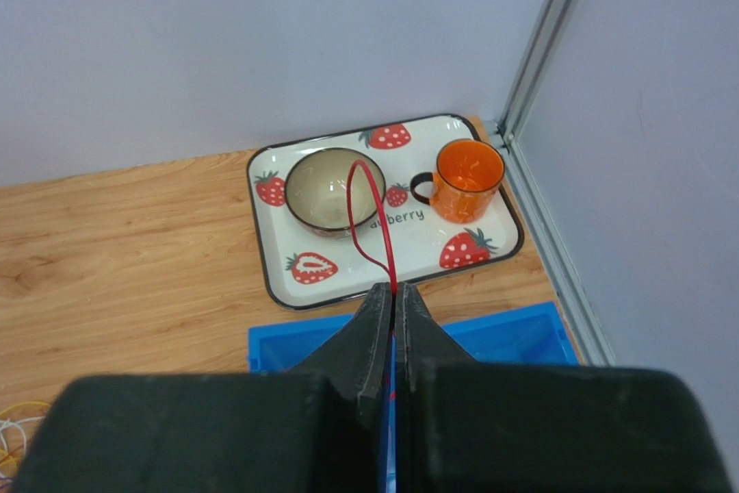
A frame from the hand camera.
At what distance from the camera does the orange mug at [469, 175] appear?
About 60.1 cm
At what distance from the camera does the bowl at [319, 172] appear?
About 59.6 cm
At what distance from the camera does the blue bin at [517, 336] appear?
About 49.3 cm
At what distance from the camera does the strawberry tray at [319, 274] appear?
About 58.0 cm
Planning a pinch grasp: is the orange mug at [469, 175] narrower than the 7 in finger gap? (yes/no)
Yes
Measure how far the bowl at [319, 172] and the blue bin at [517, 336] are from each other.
About 32.8 cm
